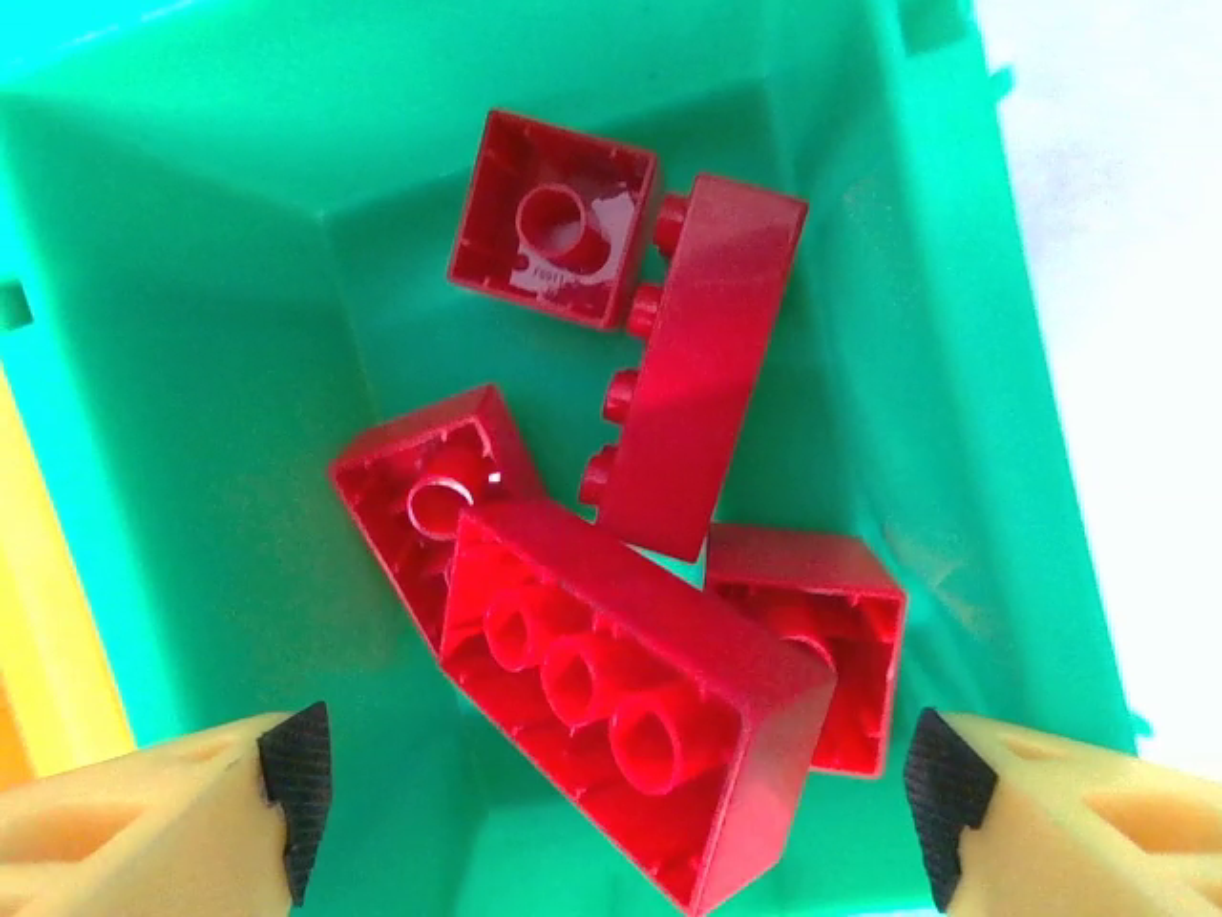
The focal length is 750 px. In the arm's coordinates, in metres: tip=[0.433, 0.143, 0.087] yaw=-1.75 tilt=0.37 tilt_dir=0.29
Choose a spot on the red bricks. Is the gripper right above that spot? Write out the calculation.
Red bricks: at (650, 709)
Where the gripper would land: (628, 715)
Error right in the image: about 0.003 m
Error up in the image: about 0.002 m
Image right, in the arm's axes = (cos(yaw), sin(yaw)) = (cos(-1.75), sin(-1.75)) = (-0.178, -0.984)
Image up, in the arm's axes = (-sin(yaw), cos(yaw)) = (0.984, -0.178)
Move = error right * image right + error up * image up = 0.003 * (-0.178, -0.984) + 0.002 * (0.984, -0.178) = (0.001, -0.003) m
Goal = tip + move = (0.433, 0.143) + (0.001, -0.003) = (0.434, 0.140) m
Distance to move = sqrt(0.001^2 + (-0.003)^2) = 0.003 m
Lined up (within 0.02 m)? 0.003 < 0.02, so yes
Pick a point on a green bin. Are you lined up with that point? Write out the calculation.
Green bin: at (172, 381)
Where the gripper would land: (628, 715)
Error right in the image: about -0.072 m
Error up in the image: about 0.046 m
Image right, in the arm's axes = (cos(yaw), sin(yaw)) = (cos(-1.75), sin(-1.75)) = (-0.178, -0.984)
Image up, in the arm's axes = (-sin(yaw), cos(yaw)) = (0.984, -0.178)
Move = error right * image right + error up * image up = -0.072 * (-0.178, -0.984) + 0.046 * (0.984, -0.178) = (0.058, 0.063) m
Goal = tip + move = (0.433, 0.143) + (0.058, 0.063) = (0.491, 0.206) m
Distance to move = sqrt(0.058^2 + 0.063^2) = 0.086 m
Lined up (within 0.02 m)? 0.086 >= 0.02, so no
